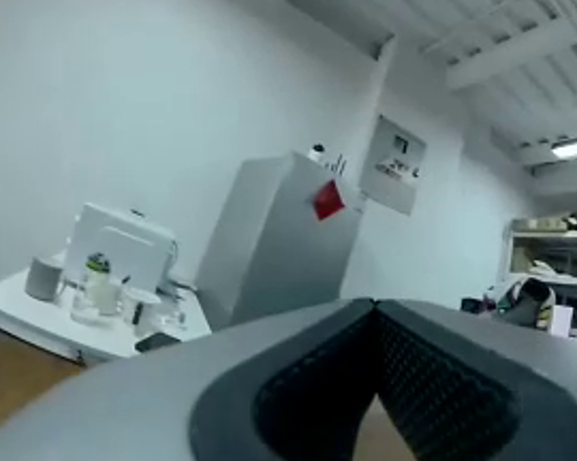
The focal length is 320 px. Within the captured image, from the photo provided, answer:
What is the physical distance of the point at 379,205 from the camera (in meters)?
2.080

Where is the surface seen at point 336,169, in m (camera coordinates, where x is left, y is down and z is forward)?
(-0.281, -0.360, 1.899)

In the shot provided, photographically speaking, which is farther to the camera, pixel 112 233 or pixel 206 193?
pixel 206 193

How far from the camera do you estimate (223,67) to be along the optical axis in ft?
6.219

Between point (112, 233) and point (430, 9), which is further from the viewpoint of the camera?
point (430, 9)

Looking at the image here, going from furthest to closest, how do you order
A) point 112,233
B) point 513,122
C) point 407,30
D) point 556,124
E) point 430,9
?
point 513,122 → point 556,124 → point 407,30 → point 430,9 → point 112,233

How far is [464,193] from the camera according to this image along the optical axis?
2.637 metres

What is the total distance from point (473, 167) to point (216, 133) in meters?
2.331

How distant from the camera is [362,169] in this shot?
2027 mm

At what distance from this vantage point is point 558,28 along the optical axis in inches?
50.39

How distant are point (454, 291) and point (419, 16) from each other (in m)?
2.304

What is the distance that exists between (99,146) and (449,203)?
2.413m

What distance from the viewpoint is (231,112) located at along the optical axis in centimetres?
193.3

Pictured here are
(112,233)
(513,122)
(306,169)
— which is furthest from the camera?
(513,122)

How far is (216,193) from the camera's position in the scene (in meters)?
1.929

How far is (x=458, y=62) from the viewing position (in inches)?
84.98

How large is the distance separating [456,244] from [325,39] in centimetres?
204.8

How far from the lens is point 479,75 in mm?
1981

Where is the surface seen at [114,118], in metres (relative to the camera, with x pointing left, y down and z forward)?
(1.002, -0.573, 1.721)

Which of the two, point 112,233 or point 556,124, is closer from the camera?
point 112,233

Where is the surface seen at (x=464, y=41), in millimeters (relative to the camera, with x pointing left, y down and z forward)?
(-1311, -1425, 1912)

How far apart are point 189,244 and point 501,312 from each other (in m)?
1.616

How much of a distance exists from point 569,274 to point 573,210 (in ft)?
3.205
